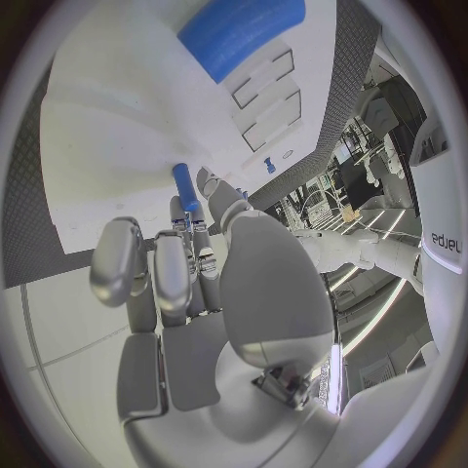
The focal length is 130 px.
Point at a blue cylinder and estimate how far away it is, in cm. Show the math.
Location: (189, 202)
Endpoints: (177, 164), (192, 210)
Size in pixels = √((192 − 177)² + (210 − 164)²) = 48 px
Physical size ≈ 4.4 cm
Depth = focal length × physical size / size in pixels = 130 × 4.4 / 48 = 11.9 cm
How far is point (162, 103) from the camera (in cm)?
7.0
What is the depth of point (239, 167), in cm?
19.6
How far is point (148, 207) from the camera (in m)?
0.164
